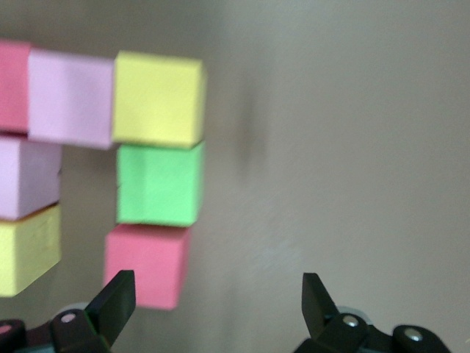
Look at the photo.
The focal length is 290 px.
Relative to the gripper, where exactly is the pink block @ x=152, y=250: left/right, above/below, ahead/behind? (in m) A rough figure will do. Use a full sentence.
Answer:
In the tool frame, the pink block @ x=152, y=250 is offset from the fingertips by 0.06 m left, 0.00 m up and 0.06 m forward.
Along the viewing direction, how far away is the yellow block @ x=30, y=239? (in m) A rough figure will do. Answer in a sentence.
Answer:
The distance from the camera to the yellow block @ x=30, y=239 comes out to 0.24 m.
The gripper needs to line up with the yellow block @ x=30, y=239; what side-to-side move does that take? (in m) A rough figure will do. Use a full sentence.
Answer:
For the fingers to line up with the yellow block @ x=30, y=239, the hand should shift 0.16 m left.
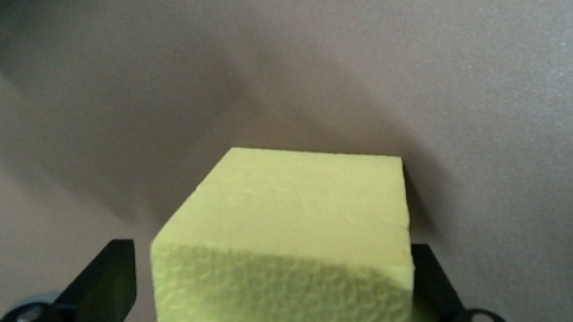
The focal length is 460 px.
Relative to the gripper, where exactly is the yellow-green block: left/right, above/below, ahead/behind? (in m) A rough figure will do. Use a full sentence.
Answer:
In the tool frame, the yellow-green block is offset from the fingertips by 0.01 m right, 0.03 m up and 0.06 m back.
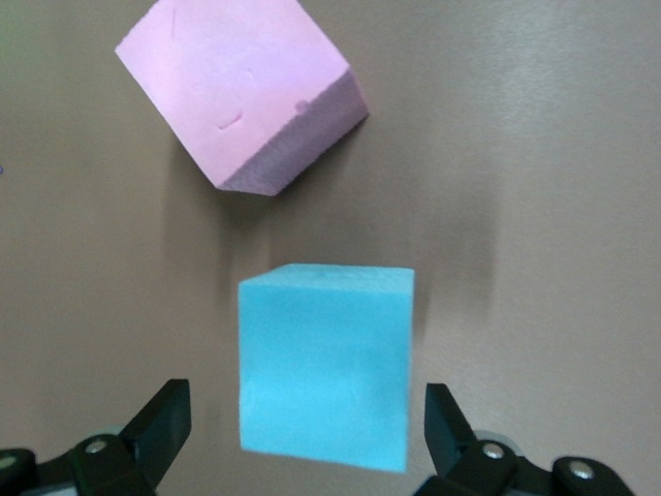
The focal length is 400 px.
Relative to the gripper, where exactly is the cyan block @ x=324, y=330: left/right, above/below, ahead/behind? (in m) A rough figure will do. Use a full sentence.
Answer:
In the tool frame, the cyan block @ x=324, y=330 is offset from the fingertips by 0.01 m right, 0.04 m up and 0.03 m back.
